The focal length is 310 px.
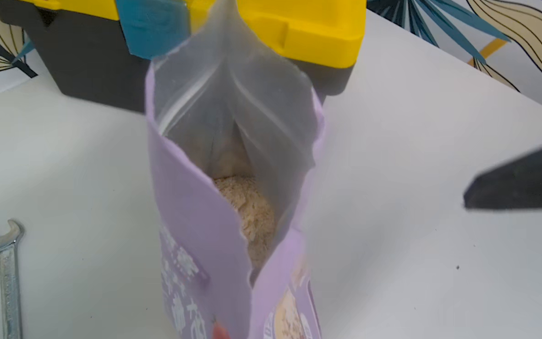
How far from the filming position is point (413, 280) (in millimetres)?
316

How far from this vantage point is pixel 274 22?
26.1 centimetres

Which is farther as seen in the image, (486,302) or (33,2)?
(486,302)

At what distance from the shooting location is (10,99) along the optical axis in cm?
38.3

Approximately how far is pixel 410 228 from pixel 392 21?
1.457 ft

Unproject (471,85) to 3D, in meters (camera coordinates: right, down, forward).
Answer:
(0.307, -0.120, 0.509)

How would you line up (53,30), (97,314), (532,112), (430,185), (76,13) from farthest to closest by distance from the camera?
(532,112), (430,185), (53,30), (76,13), (97,314)

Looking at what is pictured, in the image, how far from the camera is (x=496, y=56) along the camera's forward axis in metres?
0.557

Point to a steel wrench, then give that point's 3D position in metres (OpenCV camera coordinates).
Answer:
(12, 306), at (-0.229, 0.113, 0.248)

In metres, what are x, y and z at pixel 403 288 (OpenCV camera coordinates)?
(0.130, 0.112, 0.309)

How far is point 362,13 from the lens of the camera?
26.8 centimetres

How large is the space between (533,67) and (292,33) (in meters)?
0.487

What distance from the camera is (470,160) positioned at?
41.9 centimetres

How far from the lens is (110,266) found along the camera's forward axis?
0.281 m

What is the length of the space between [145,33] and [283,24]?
12.7cm

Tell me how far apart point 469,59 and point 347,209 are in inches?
16.35

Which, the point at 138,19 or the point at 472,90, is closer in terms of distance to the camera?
the point at 138,19

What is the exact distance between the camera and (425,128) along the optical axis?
443mm
